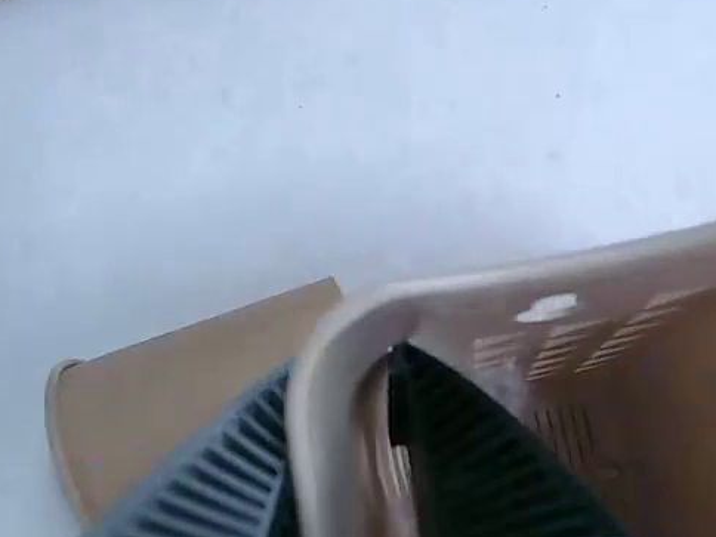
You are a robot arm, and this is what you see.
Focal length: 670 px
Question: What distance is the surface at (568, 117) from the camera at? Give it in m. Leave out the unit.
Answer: 0.255

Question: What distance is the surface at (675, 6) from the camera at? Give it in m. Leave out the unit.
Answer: 0.258

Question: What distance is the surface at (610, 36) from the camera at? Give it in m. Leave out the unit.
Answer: 0.260

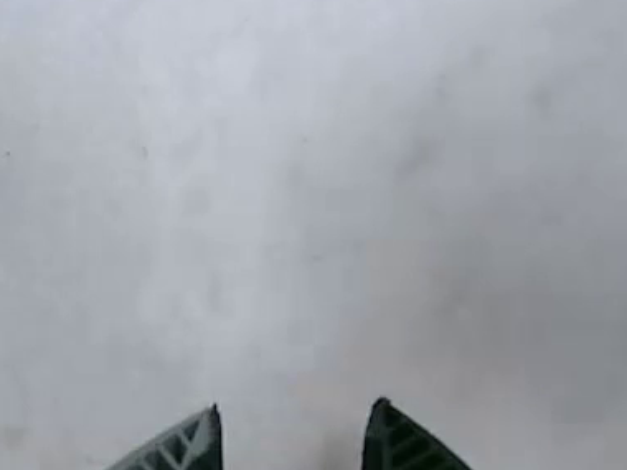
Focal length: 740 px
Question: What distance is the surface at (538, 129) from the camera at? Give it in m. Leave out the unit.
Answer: 0.149

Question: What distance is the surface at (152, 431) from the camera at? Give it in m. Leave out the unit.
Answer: 0.148

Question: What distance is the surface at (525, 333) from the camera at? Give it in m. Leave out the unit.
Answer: 0.138

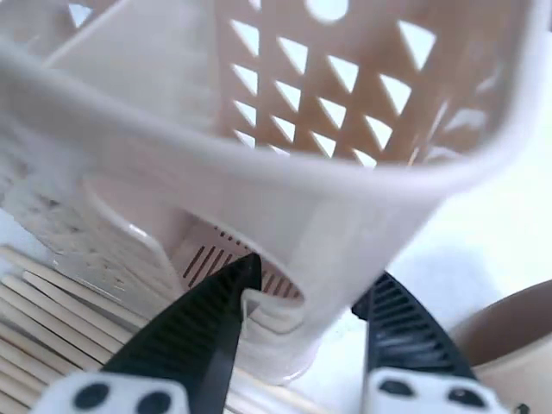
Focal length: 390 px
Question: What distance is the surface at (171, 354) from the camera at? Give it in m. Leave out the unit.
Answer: 0.086

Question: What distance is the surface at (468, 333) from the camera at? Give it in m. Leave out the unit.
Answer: 0.177

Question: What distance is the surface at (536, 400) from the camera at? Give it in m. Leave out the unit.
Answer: 0.130

